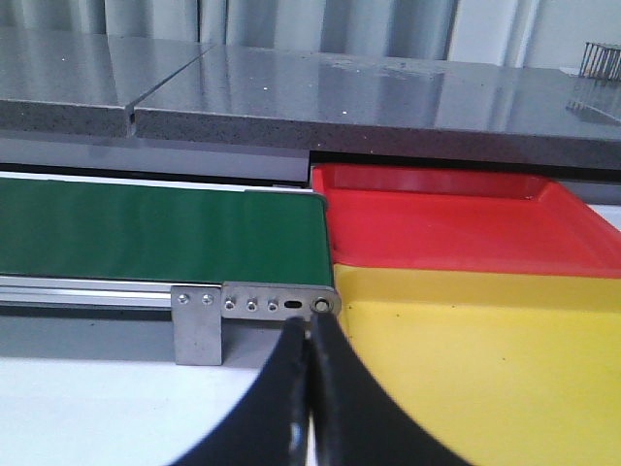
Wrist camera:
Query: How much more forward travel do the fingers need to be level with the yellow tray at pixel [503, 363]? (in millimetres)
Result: 208 mm
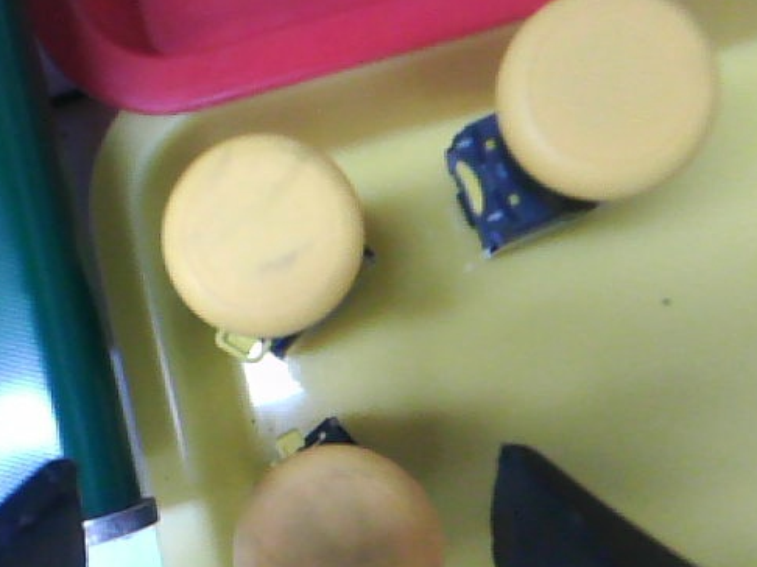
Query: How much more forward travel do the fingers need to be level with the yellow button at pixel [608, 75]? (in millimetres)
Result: 47 mm
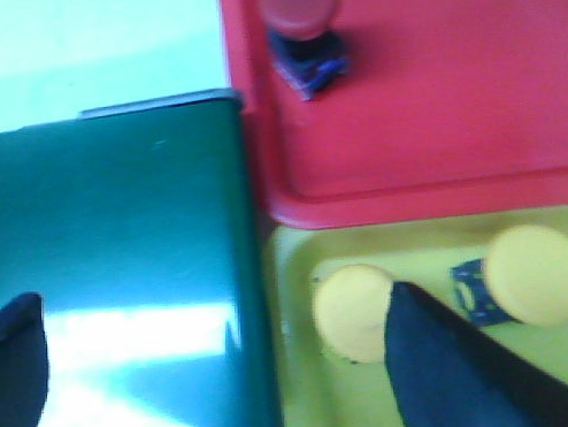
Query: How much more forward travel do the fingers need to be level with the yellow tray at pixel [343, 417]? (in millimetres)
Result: 127 mm
